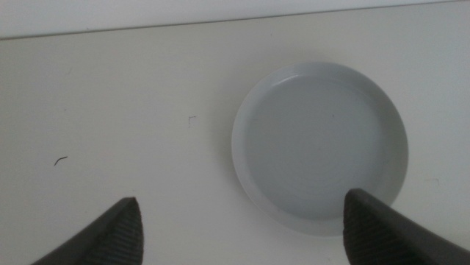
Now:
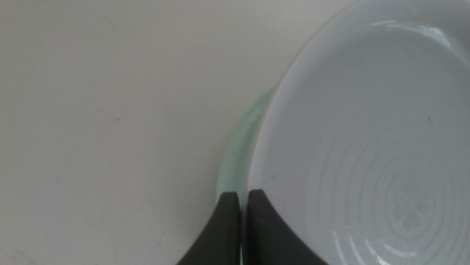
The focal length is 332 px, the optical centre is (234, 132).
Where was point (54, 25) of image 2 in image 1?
[302, 185]
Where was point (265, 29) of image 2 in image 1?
[442, 206]
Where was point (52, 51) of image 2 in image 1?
[299, 202]
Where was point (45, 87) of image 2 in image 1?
[293, 225]
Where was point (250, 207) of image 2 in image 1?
on the gripper
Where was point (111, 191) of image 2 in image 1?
out of view
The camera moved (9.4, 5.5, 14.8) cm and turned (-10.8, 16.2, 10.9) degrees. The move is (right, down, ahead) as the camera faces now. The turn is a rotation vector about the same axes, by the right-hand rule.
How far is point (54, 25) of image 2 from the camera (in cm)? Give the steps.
Match in image 1: (302, 185)
Lens distortion: small
With the camera's turn undone = (302, 185) rotated by (10.8, -16.2, -10.9) degrees = (210, 117)
Parallax in x = 210 − 54 = 156 px
Pixels from centre = 210 − 234 = -24 px
Depth = (focal length × move right − pixels from centre × move ahead) / parallax = (332 × 9.4 − (-24) × 14.8) / 156 = (3120.8 − (-355.2)) / 156 = 3476 / 156 = 22.3 cm
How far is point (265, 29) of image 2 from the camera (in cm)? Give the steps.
Match in image 1: (442, 206)
Lens distortion: small
With the camera's turn undone = (442, 206) rotated by (10.8, -16.2, -10.9) degrees = (330, 110)
Parallax in y = 110 − 29 = 81 px
Pixels from centre = 110 − 132 = -22 px
Depth = (focal length × move down − pixels from centre × move ahead) / parallax = (332 × 5.5 − (-22) × 14.8) / 81 = (1826 − (-325.6)) / 81 = 2151.6 / 81 = 26.6 cm
